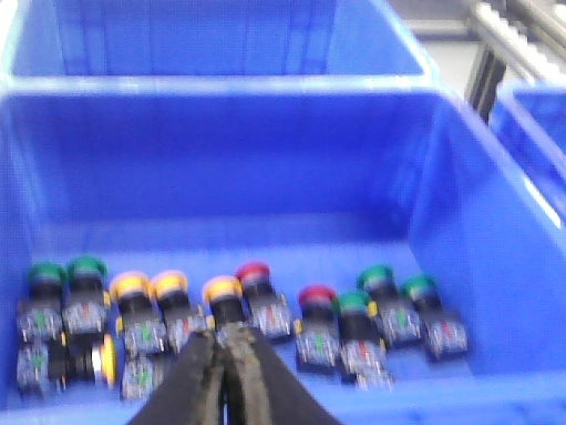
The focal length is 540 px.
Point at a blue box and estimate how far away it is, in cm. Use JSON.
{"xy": [58, 38], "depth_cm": 71.5}
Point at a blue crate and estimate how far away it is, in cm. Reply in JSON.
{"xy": [323, 182], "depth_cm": 58.0}
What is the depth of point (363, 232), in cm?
60.4
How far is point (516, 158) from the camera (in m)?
0.505
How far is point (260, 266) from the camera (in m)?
0.519
